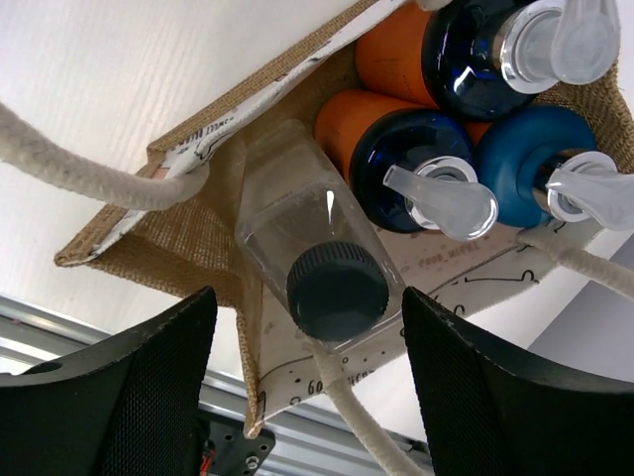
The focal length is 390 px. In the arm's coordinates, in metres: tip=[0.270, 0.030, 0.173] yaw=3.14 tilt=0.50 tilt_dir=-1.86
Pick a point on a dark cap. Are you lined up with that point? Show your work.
Dark cap: at (338, 292)
Spot straight below the gripper: (307, 294)
Error right in the image ≈ 0.008 m
Error up in the image ≈ 0.010 m
Image right, in the arm's axes = (cos(yaw), sin(yaw)) = (cos(3.14), sin(3.14)) = (-1.000, 0.002)
Image up, in the arm's axes = (-sin(yaw), cos(yaw)) = (-0.002, -1.000)
Move = error right * image right + error up * image up = 0.008 * (-1.000, 0.002) + 0.010 * (-0.002, -1.000) = (-0.008, -0.010) m
Goal = tip + move = (0.270, 0.030) + (-0.008, -0.010) = (0.262, 0.020) m
Distance to move = sqrt((-0.008)^2 + (-0.010)^2) = 0.013 m
Lined up (within 0.02 m)? 0.013 < 0.02, so yes
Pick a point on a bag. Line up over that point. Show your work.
Bag: at (179, 250)
Spot straight below the gripper: (307, 294)
Error right in the image ≈ -0.053 m
Error up in the image ≈ 0.003 m
Image right, in the arm's axes = (cos(yaw), sin(yaw)) = (cos(3.14), sin(3.14)) = (-1.000, 0.002)
Image up, in the arm's axes = (-sin(yaw), cos(yaw)) = (-0.002, -1.000)
Move = error right * image right + error up * image up = -0.053 * (-1.000, 0.002) + 0.003 * (-0.002, -1.000) = (0.053, -0.003) m
Goal = tip + move = (0.270, 0.030) + (0.053, -0.003) = (0.323, 0.027) m
Distance to move = sqrt(0.053^2 + (-0.003)^2) = 0.053 m
Lined up before moving (within 0.02 m)? 0.053 >= 0.02, so no
